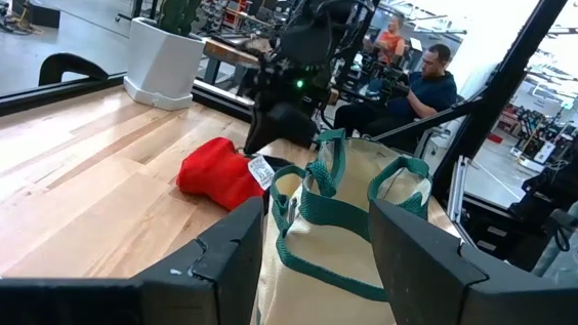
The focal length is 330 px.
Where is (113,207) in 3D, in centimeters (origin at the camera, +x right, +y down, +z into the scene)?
(-18.6, 4.8, 34.8)

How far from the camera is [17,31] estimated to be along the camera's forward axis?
3208 millimetres

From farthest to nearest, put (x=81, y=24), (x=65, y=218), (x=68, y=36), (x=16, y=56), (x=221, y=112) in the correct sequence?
(x=81, y=24)
(x=68, y=36)
(x=16, y=56)
(x=221, y=112)
(x=65, y=218)

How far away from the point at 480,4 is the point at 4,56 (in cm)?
445.3

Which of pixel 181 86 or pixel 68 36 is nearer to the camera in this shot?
pixel 181 86

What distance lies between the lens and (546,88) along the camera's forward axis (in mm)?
3408

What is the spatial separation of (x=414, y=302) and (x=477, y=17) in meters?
4.239

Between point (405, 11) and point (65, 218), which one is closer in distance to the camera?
point (65, 218)

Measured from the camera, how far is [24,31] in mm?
3273

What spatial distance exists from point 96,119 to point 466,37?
400.0cm

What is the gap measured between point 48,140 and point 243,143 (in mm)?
315

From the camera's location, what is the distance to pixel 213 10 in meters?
3.877

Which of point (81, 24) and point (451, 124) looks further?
point (81, 24)

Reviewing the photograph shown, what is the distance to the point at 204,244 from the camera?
0.072 m

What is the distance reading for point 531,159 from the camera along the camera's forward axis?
11.540 feet

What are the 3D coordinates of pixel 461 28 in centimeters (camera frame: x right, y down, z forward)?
(186.9, -145.3, 356.6)

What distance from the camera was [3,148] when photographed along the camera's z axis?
36.4 centimetres

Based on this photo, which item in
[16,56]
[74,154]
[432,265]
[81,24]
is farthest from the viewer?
[81,24]

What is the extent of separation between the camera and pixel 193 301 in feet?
0.159

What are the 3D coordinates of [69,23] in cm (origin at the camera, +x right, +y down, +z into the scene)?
(-256.3, -162.5, 380.3)

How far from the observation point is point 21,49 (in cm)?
287.2

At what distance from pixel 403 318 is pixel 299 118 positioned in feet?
1.222

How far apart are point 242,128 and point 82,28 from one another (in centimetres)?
428.3
